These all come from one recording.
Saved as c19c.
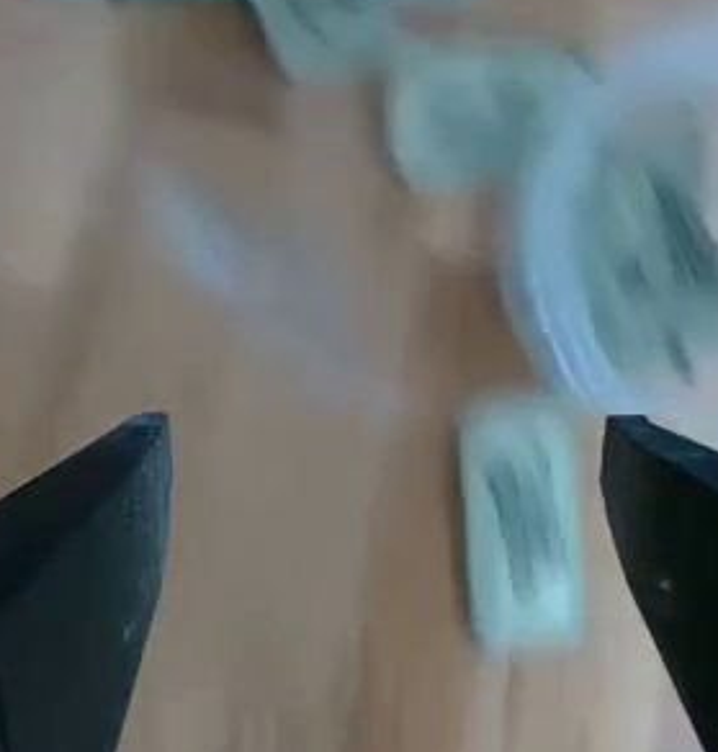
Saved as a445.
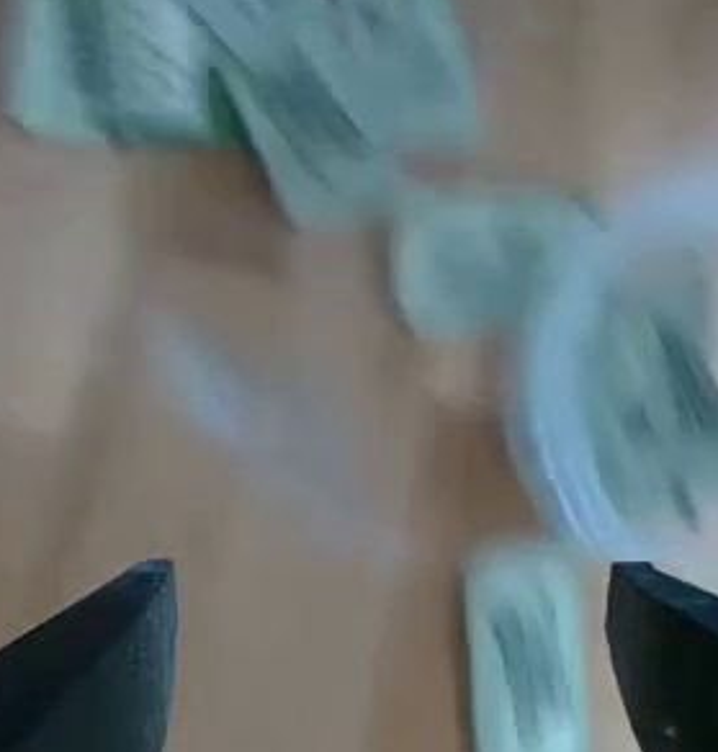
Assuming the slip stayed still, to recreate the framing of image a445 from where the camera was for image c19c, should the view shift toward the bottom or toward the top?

Toward the top.

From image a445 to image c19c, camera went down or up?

Down.

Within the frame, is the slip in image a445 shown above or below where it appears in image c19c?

Below.

